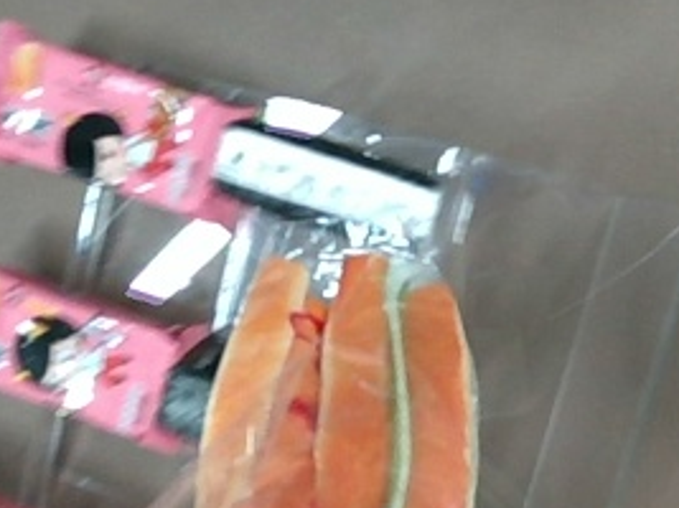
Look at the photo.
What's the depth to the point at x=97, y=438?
Looking through the camera, the point at x=97, y=438 is about 49.2 centimeters away.
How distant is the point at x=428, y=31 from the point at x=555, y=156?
In the real scene, the point at x=555, y=156 and the point at x=428, y=31 are separated by 8.2 centimeters, point to point.
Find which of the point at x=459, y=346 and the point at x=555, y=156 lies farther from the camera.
Comparing the point at x=555, y=156 and the point at x=459, y=346, the more distant object is the point at x=555, y=156.
